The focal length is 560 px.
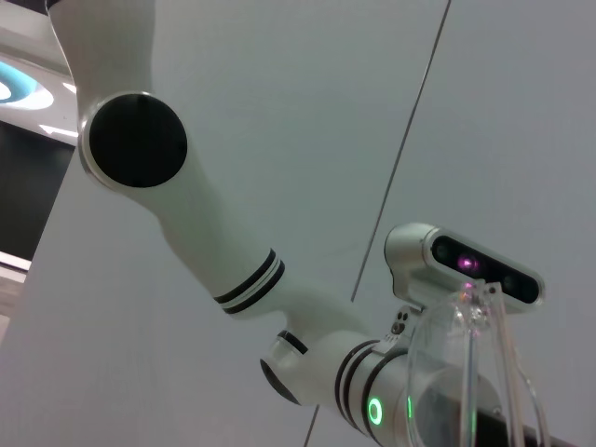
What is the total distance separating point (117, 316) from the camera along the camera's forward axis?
0.684 meters

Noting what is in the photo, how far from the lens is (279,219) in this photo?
697mm

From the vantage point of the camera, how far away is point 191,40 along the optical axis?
70.4 centimetres

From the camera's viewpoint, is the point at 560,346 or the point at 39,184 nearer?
the point at 560,346

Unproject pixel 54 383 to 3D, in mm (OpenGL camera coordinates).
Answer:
(-297, -188, -677)

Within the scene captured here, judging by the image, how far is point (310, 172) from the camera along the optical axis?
27.66 inches

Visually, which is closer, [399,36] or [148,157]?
[148,157]

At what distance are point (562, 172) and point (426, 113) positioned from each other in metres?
0.192

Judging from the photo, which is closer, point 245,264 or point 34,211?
point 245,264

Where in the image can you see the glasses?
(463,372)

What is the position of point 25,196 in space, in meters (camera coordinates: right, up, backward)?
(-1.894, 0.195, -3.867)

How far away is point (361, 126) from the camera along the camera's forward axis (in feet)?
2.330

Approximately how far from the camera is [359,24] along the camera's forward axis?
719mm

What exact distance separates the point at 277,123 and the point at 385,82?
0.478 ft

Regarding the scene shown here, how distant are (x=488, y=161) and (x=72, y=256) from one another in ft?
1.737

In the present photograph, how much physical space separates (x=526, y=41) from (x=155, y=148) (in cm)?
56.2

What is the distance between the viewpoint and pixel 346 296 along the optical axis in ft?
2.291

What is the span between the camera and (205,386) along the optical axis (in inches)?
26.97
